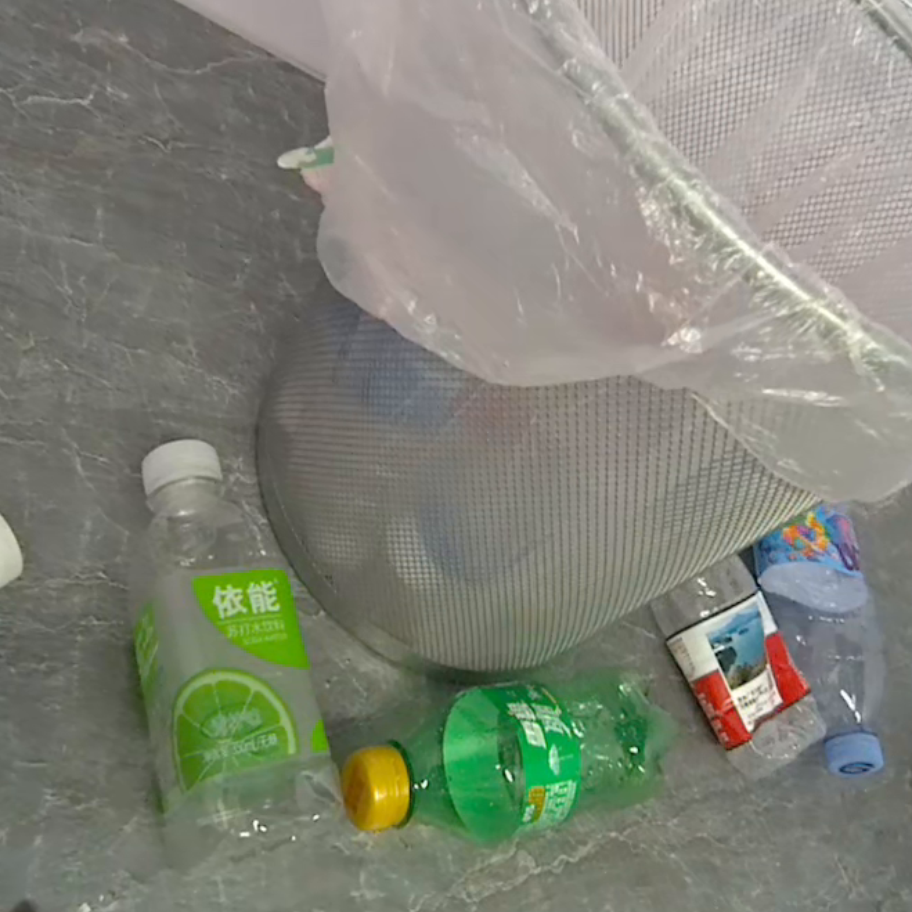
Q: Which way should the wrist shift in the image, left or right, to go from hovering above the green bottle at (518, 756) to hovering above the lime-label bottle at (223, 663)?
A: Left.
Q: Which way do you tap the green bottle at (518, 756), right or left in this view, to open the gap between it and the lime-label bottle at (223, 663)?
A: Right.
